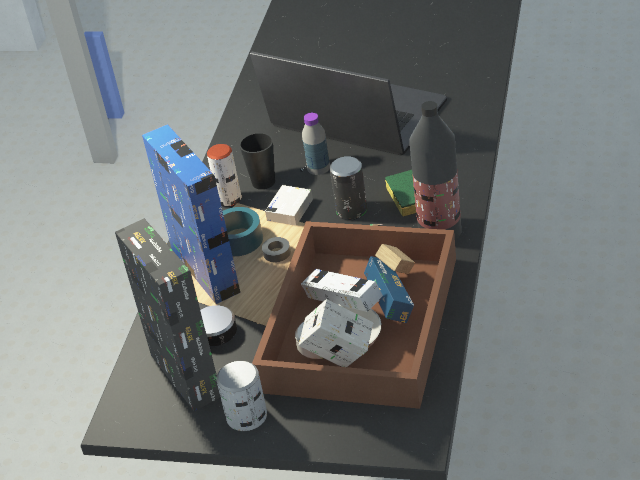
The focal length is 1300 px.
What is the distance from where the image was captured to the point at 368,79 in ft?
8.981

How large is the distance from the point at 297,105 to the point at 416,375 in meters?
0.878

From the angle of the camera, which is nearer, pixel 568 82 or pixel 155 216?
pixel 155 216

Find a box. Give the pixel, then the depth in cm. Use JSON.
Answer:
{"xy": [336, 334], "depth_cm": 225.2}

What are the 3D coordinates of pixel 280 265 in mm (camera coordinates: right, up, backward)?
(-80, -52, -2642)

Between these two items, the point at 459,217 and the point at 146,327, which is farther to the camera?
the point at 459,217

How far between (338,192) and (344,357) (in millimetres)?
491

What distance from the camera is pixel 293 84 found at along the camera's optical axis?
287.2 centimetres

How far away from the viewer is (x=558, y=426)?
3428 millimetres

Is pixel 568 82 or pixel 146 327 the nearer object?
pixel 146 327

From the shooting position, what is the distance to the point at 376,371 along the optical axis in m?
2.279

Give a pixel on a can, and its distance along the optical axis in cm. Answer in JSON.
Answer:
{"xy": [348, 188], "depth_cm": 266.8}

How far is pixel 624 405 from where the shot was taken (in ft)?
11.333

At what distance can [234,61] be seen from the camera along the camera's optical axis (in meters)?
5.005

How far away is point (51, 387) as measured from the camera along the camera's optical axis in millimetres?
3774

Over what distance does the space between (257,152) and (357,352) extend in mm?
650

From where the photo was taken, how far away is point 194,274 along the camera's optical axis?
8.633 feet

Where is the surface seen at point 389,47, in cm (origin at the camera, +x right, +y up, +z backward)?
(17.1, 47.5, -321.9)

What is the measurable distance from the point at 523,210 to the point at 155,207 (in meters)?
1.218
